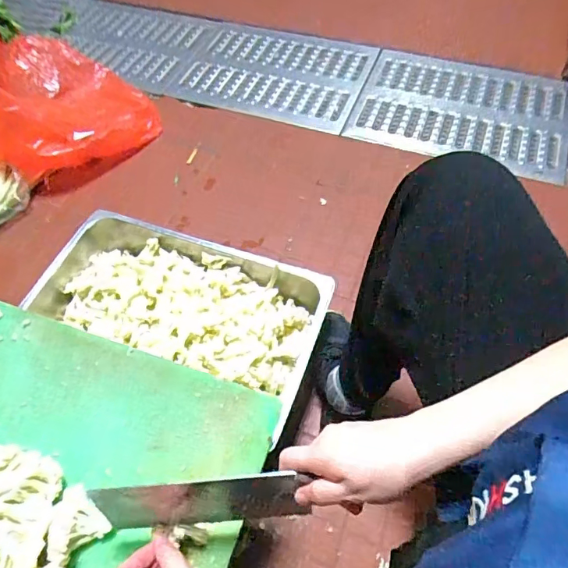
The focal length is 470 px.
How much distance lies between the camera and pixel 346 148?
1279 millimetres

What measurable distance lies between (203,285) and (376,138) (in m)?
0.713

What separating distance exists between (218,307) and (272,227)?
0.312 metres

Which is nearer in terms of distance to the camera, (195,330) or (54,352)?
(54,352)

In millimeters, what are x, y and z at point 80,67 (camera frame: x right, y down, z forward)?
(-589, -628, 1306)

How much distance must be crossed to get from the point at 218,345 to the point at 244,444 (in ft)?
0.927

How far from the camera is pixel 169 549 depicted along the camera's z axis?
46.0 centimetres

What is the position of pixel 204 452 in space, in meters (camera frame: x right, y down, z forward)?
(-0.095, 0.200, 0.558)

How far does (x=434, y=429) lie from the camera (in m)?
0.397

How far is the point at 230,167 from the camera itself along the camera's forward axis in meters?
1.265

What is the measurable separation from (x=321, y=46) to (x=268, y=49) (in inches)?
7.03

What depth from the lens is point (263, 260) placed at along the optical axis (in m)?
0.897

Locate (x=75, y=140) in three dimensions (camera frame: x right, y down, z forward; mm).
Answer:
(-539, -372, 1168)

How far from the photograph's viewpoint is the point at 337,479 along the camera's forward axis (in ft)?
1.332

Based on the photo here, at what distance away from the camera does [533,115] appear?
4.454ft

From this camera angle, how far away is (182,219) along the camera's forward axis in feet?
3.918

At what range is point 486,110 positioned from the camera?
1.369 metres

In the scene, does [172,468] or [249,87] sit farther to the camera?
[249,87]

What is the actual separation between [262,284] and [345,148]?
1.800ft

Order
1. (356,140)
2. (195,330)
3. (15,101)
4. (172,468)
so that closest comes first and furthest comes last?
(172,468) → (195,330) → (15,101) → (356,140)

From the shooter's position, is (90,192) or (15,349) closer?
(15,349)

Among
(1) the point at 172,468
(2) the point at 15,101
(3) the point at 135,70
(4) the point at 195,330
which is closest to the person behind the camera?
(1) the point at 172,468

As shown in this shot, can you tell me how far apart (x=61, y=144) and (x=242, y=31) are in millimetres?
795
